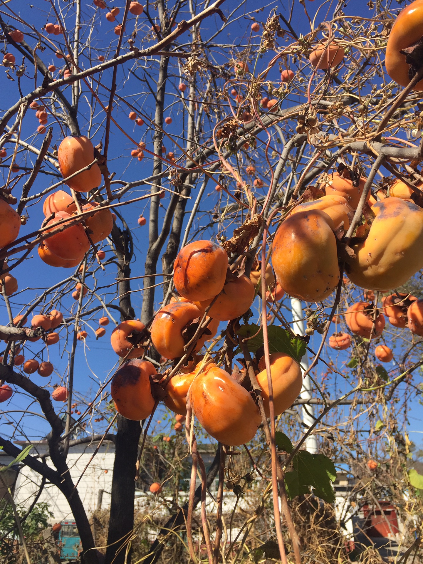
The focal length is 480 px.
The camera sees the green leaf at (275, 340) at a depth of 0.486 m.
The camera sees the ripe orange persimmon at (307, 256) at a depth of 0.362 m.
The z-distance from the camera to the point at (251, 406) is 0.378 m.
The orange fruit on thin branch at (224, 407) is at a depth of 0.372 m.
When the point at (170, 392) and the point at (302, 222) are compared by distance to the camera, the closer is the point at (302, 222).
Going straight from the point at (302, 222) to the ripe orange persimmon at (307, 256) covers 0.028 m.
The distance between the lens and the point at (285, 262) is 0.374 m.
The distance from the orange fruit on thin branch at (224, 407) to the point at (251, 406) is 0.022 m.
